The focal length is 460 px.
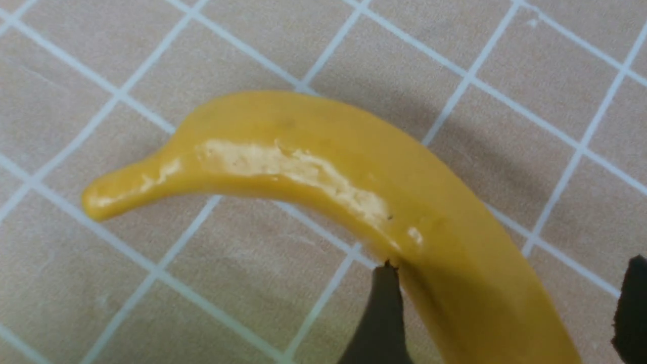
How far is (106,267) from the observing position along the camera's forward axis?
0.155 meters

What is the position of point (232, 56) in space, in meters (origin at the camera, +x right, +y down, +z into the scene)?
(-0.039, -0.052, 0.179)

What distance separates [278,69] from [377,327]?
0.121m

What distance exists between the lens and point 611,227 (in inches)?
6.88

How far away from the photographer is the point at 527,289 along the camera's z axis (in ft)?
0.372

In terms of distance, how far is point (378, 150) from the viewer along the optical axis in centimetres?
11.8

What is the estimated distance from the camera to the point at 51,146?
0.540 ft

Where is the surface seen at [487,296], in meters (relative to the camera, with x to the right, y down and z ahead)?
(0.037, 0.025, 0.110)

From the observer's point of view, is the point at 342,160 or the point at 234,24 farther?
the point at 234,24

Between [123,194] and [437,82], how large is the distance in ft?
0.402

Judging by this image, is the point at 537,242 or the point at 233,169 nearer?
the point at 233,169

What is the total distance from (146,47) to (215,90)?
3.2cm

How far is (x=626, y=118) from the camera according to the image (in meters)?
0.187

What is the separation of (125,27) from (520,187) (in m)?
0.164

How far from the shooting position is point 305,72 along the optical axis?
0.180m

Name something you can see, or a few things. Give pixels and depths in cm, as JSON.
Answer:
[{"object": "yellow banana", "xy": [329, 182], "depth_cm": 11.8}]

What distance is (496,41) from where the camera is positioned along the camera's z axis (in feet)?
0.626

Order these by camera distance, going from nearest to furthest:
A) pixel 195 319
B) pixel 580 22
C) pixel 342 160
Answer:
pixel 342 160 < pixel 195 319 < pixel 580 22
